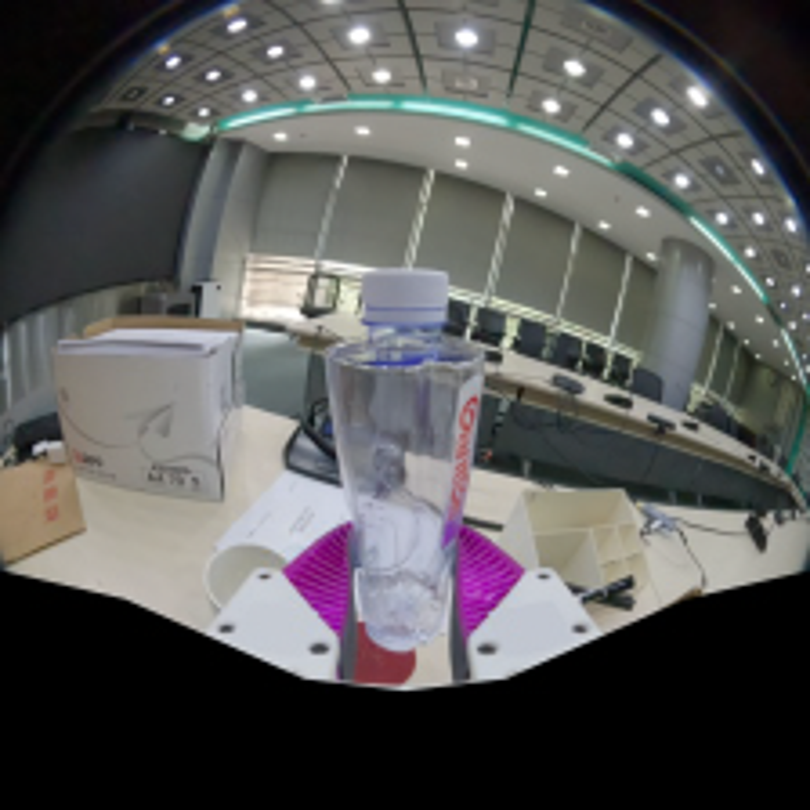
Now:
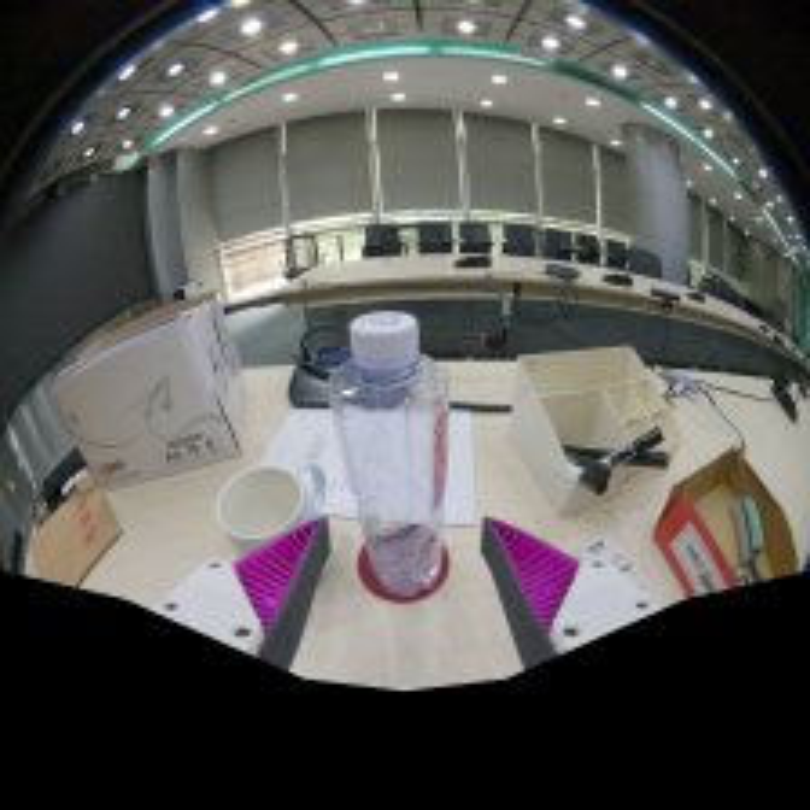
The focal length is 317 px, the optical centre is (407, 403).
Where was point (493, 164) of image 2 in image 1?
[527, 256]
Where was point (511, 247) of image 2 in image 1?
[522, 344]
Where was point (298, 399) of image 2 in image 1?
[292, 461]
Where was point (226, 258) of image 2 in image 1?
[250, 271]
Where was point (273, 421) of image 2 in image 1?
[262, 476]
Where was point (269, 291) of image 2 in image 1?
[280, 319]
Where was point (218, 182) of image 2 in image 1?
[268, 192]
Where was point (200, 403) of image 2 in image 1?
[199, 442]
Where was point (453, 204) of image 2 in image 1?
[479, 287]
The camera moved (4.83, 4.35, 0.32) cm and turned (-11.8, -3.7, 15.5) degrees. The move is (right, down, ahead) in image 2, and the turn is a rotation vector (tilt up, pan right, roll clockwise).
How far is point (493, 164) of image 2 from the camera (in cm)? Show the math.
Same point in image 1: (527, 256)
Lens distortion: too large to triangulate
Depth: about 383.5 cm
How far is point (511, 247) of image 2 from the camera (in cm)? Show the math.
Same point in image 1: (522, 344)
Lens distortion: too large to triangulate
Depth: about 395.0 cm
